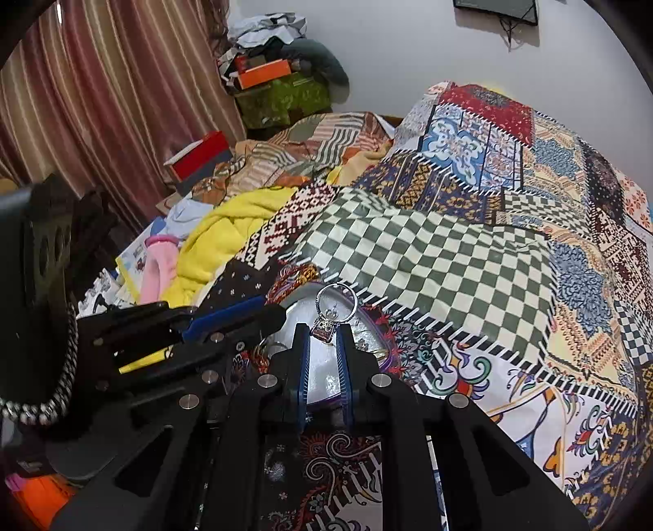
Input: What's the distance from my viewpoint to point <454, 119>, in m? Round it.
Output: 0.38 meters
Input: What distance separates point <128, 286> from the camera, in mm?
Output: 593 millimeters
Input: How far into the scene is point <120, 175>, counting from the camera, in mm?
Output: 1071 millimeters
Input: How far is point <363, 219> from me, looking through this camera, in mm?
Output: 241 millimeters
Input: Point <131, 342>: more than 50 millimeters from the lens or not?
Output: yep
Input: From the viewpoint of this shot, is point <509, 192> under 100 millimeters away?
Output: nope
